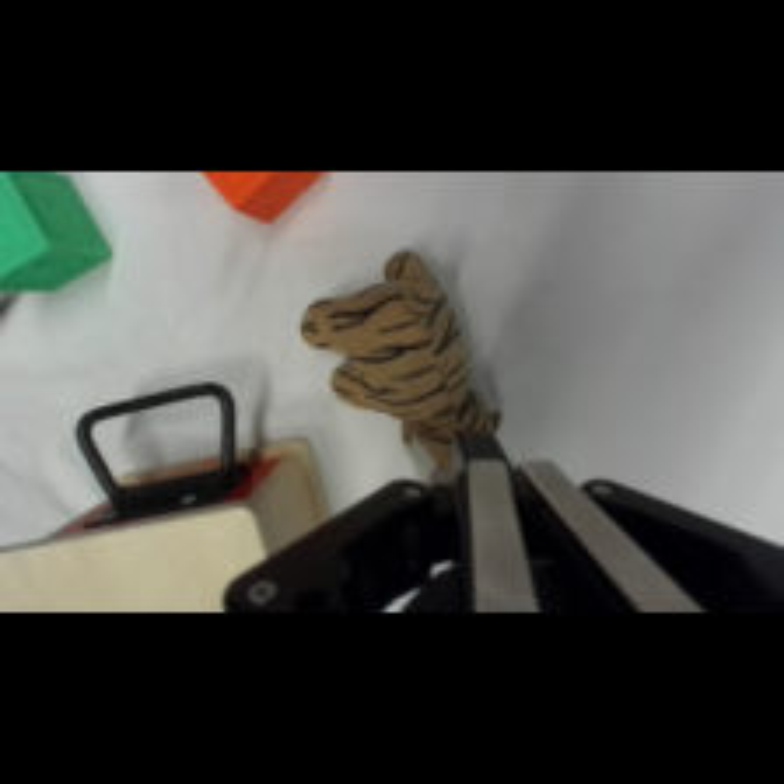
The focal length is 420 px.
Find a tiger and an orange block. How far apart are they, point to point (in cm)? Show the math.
Tiger: pixel (400, 358), depth ≈ 20.6 cm
Orange block: pixel (264, 190), depth ≈ 22.4 cm
Difference across the image ≈ 11.6 cm
Depth difference = 22.4 - 20.6 = 1.8 cm
Straight-line distance = √(difference across the image² + depth difference²) = √(11.6² + 1.8²) = 11.7 cm
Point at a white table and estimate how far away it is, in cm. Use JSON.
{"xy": [649, 299], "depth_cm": 26.1}
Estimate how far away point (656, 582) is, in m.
0.074
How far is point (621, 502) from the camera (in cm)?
10.2
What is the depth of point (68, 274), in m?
0.276
